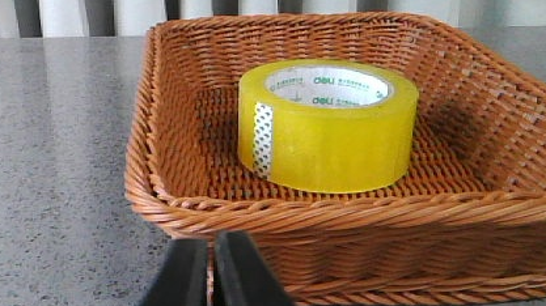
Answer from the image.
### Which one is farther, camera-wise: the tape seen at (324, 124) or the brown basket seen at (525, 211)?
the tape

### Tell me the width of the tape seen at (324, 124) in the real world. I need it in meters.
around 0.105 m

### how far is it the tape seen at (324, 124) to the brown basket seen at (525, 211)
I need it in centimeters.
around 12.5 cm

